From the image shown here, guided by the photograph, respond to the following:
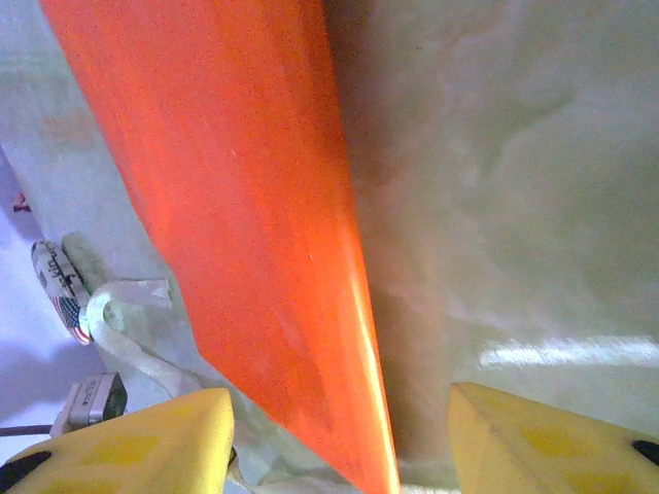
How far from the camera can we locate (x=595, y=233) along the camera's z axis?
9.8 centimetres

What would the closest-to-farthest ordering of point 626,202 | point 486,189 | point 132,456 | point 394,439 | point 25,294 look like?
point 132,456
point 626,202
point 486,189
point 394,439
point 25,294

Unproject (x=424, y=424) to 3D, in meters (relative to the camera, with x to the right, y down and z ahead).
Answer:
(0.038, 0.072, 0.163)

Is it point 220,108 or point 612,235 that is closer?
point 612,235

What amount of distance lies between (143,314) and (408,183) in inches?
13.11

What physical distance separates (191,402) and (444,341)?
0.09 metres

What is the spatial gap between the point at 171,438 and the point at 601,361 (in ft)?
0.35

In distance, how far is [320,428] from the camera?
175 millimetres

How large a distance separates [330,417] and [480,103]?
0.430 ft

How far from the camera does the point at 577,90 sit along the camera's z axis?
9.1 cm

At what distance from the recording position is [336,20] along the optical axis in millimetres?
127

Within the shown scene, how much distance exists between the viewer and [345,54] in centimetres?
13.0

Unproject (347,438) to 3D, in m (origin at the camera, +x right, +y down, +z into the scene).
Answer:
(0.006, 0.077, 0.162)

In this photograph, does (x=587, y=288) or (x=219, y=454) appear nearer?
(x=219, y=454)

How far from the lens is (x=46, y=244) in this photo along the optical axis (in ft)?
1.73

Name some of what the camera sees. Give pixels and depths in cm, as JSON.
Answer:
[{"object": "orange paper", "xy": [237, 206], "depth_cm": 16.2}]

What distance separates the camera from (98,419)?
0.29 meters

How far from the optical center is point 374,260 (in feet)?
0.50
